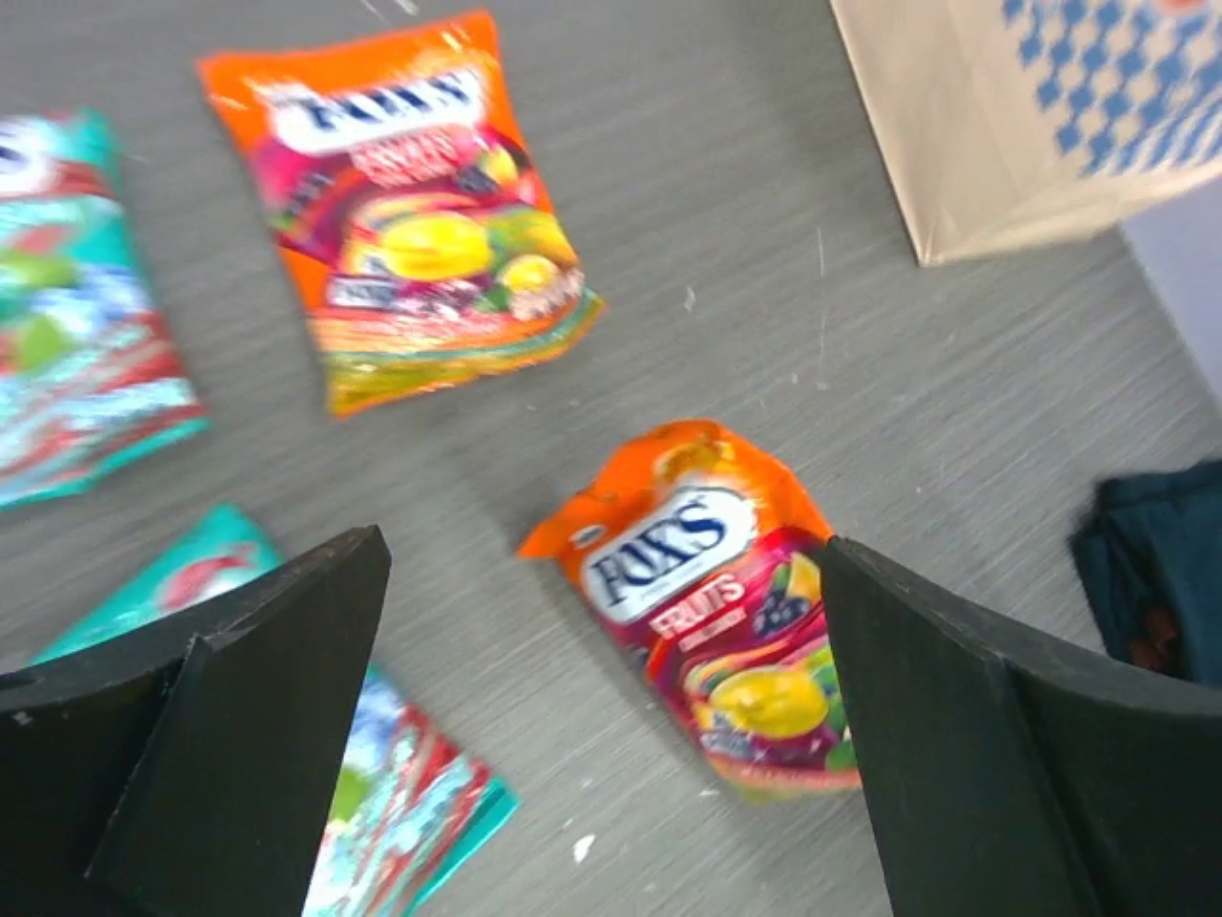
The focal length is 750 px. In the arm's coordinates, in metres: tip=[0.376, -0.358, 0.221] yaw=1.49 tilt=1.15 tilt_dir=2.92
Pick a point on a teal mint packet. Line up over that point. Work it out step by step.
Teal mint packet: at (384, 854)
Spot straight below the gripper: (466, 601)
Gap right in the image ≈ -0.028 m
Gap up in the image ≈ -0.100 m
Image right, in the arm's axes = (cos(yaw), sin(yaw)) = (cos(1.49), sin(1.49)) = (0.081, 0.997)
Image up, in the arm's axes = (-sin(yaw), cos(yaw)) = (-0.997, 0.081)
Move = gap right × image right + gap up × image up = -0.028 × (0.081, 0.997) + (-0.100) × (-0.997, 0.081) = (0.097, -0.036) m
Goal = tip + move = (0.376, -0.358) + (0.097, -0.036) = (0.473, -0.394) m
Distance to move = √(0.097² + (-0.036)²) = 0.103 m
Already lined up (within 0.02 m)? 0.103 ≥ 0.02, so no
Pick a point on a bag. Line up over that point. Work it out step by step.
Bag: at (1033, 119)
Spot straight below the gripper: (466, 601)
Gap right in the image ≈ 0.249 m
Gap up in the image ≈ 0.235 m
Image right, in the arm's axes = (cos(yaw), sin(yaw)) = (cos(1.49), sin(1.49)) = (0.081, 0.997)
Image up, in the arm's axes = (-sin(yaw), cos(yaw)) = (-0.997, 0.081)
Move = gap right × image right + gap up × image up = 0.249 × (0.081, 0.997) + 0.235 × (-0.997, 0.081) = (-0.214, 0.267) m
Goal = tip + move = (0.376, -0.358) + (-0.214, 0.267) = (0.162, -0.091) m
Distance to move = √((-0.214)² + 0.267²) = 0.342 m
Already lined up (within 0.02 m)? 0.342 ≥ 0.02, so no
